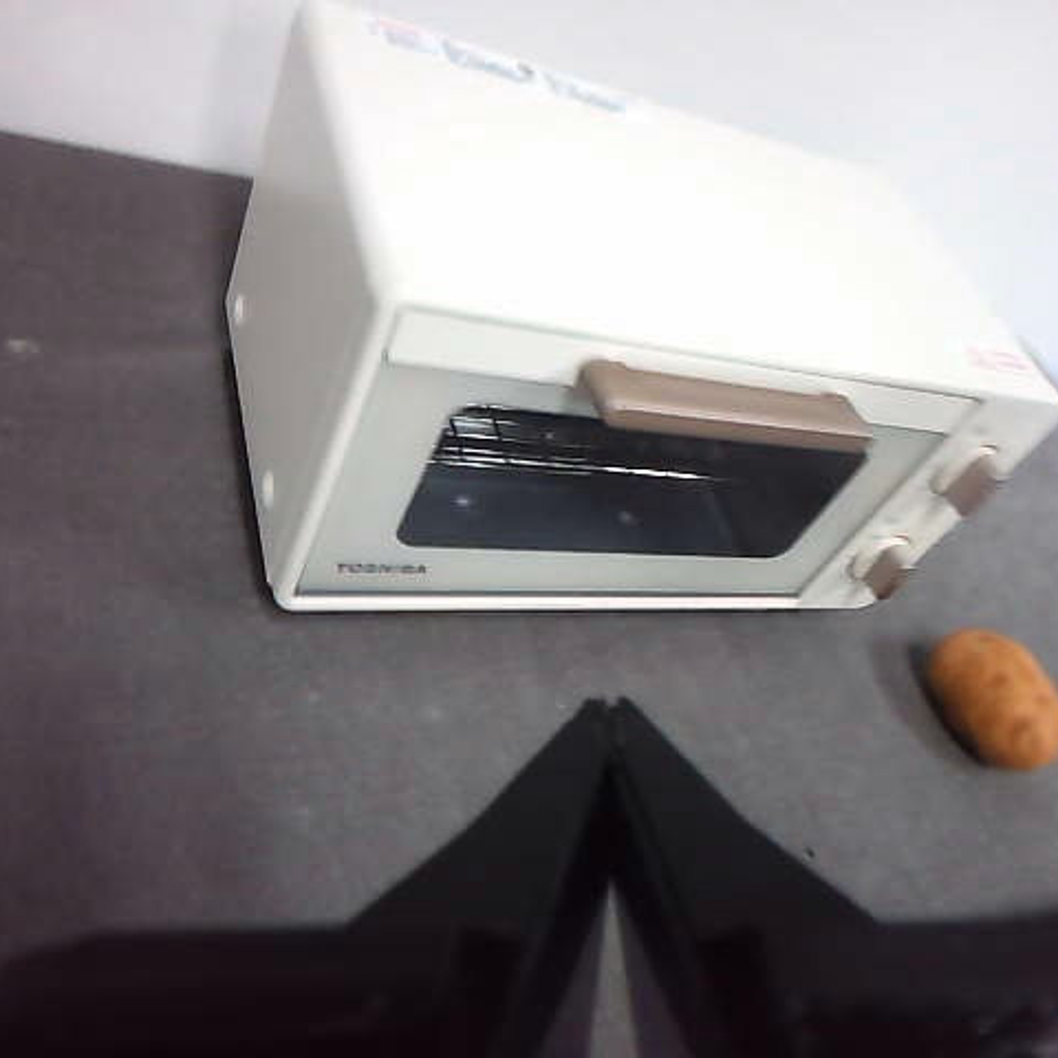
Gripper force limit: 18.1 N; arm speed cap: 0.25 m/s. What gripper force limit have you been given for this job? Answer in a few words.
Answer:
18.1 N
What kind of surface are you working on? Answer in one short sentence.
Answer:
I'm working on a flat, dark grey surface.
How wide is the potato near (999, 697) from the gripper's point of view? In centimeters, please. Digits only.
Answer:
6.7
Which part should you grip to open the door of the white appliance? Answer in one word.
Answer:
Handle
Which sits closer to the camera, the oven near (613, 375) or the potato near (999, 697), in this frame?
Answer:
oven
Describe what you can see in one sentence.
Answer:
A white Toshiba toaster oven with a brown handle and two knobs sits on a dark grey surface by a pale wall, with a brown potato to its right and black gripper fingers in the foreground.
